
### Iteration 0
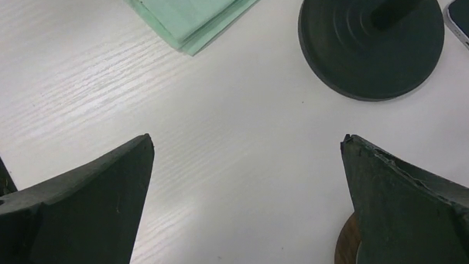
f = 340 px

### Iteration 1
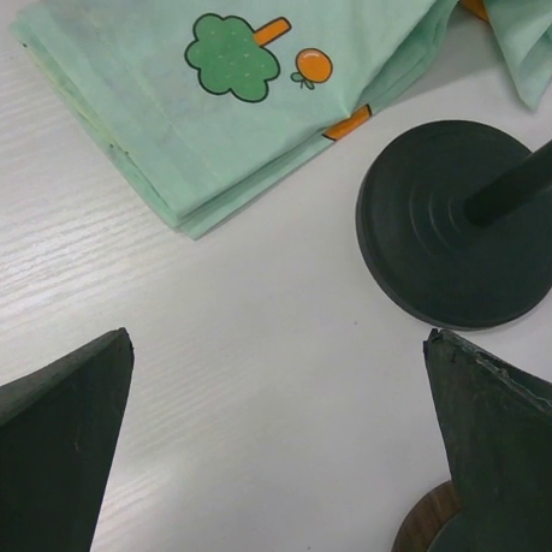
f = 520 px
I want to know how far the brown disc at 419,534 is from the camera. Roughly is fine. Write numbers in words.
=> two hundred thirty-four millimetres

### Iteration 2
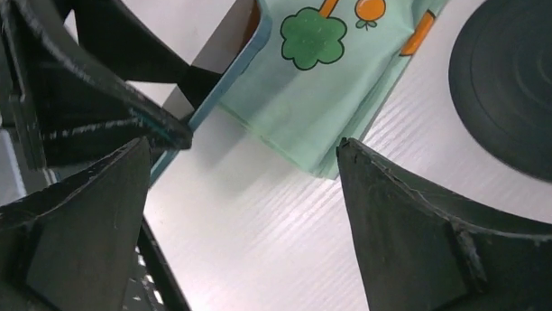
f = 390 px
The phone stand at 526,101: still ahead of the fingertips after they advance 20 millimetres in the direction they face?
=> yes
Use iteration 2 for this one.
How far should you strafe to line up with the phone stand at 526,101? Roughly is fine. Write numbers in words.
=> right: one hundred thirty-eight millimetres
